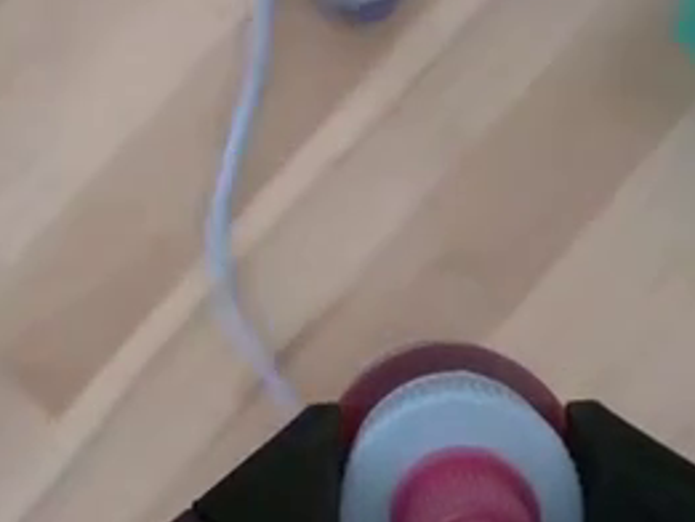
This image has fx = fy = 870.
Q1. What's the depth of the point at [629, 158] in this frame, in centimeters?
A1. 31.0 cm.

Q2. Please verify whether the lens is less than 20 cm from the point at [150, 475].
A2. Nope.

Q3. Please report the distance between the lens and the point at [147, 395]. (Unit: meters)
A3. 0.297 m.

